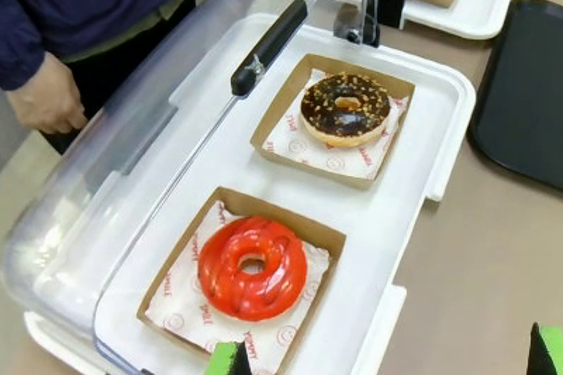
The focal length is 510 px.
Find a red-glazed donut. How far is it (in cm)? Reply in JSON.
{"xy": [245, 296], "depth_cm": 39.5}
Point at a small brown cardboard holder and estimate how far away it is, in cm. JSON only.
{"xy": [239, 205], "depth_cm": 45.5}
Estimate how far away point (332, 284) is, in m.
0.441
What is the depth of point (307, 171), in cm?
50.1
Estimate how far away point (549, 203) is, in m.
0.509
